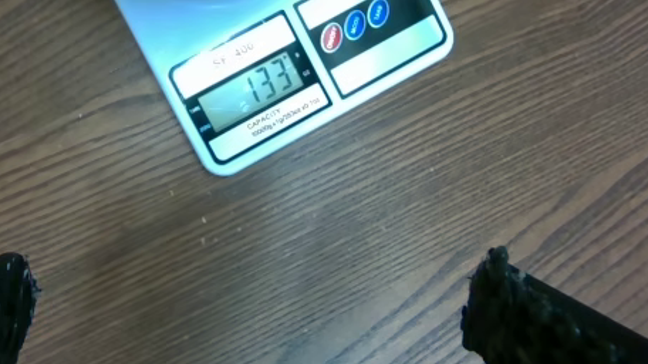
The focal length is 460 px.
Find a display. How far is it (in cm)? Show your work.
Location: (267, 81)
Endpoints: (206, 115), (295, 68)
Span in pixels = √((295 - 206)² + (115 - 68)²) = 101 px
Physical span ≈ 5.2 cm
Distance = focal length · physical span / span in pixels = 460 · 5.2 / 101 = 23.7 cm
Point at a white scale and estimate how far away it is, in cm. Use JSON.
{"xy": [283, 36], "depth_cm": 23.7}
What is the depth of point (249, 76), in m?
0.236
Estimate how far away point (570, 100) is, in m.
0.264
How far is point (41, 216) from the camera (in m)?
0.243
